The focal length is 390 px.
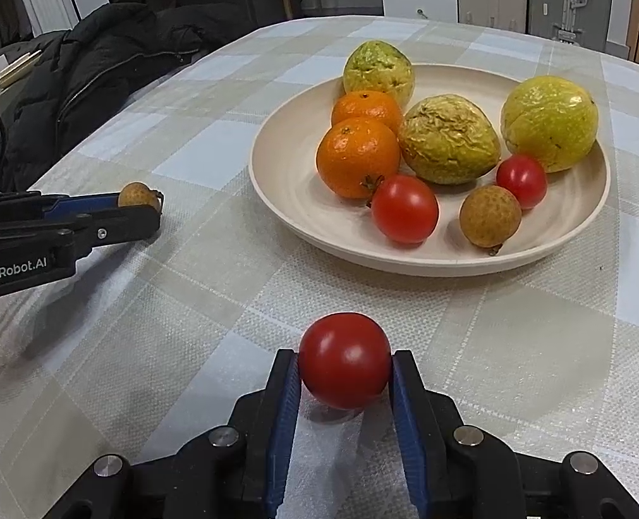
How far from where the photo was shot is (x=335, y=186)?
19.1 cm

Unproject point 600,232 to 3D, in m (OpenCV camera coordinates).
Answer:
(0.146, -0.015, 0.164)

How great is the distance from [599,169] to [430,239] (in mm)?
105

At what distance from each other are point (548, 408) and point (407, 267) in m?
0.077

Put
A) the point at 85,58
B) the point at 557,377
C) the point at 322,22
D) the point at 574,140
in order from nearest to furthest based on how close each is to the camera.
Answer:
the point at 557,377 → the point at 574,140 → the point at 322,22 → the point at 85,58

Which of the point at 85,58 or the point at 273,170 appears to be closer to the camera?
the point at 273,170

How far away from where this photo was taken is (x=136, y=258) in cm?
21.0

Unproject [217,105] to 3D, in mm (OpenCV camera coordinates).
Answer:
(-96, -143, 334)

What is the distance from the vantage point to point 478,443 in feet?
0.232

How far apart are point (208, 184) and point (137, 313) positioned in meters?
0.101

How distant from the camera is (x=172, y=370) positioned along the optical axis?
0.511 ft

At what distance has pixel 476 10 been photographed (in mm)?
1607

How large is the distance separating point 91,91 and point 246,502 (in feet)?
2.546

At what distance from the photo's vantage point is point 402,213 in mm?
161

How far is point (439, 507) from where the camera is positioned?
0.060 metres

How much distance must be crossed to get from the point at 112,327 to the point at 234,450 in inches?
5.47

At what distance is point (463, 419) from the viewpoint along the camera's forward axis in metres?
0.122

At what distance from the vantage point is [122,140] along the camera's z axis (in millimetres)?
337

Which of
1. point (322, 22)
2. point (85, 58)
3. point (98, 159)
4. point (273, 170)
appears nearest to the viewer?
point (273, 170)

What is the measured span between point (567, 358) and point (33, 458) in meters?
0.247

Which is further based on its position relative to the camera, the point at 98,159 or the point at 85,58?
the point at 85,58

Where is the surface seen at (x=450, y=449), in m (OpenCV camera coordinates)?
(0.027, 0.040, 0.071)
